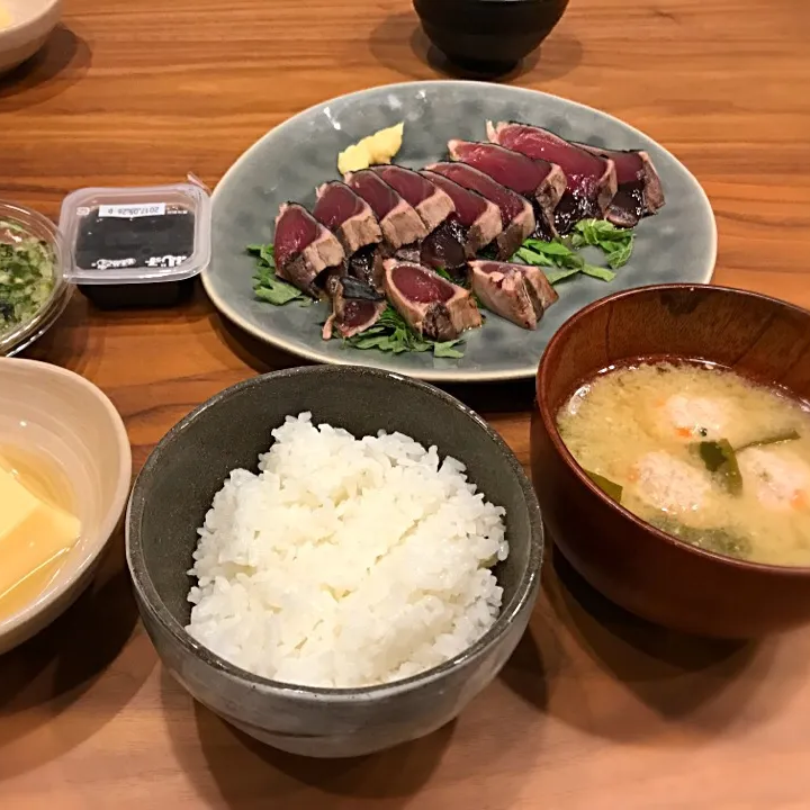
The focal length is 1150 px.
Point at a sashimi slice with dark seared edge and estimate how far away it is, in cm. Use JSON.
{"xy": [575, 168], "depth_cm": 53.8}
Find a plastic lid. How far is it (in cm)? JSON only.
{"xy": [137, 233], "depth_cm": 49.7}
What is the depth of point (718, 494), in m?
0.376
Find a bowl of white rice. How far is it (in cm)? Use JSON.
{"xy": [335, 558], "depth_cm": 36.6}
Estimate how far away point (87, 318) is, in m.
0.491
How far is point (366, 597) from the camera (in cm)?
35.8
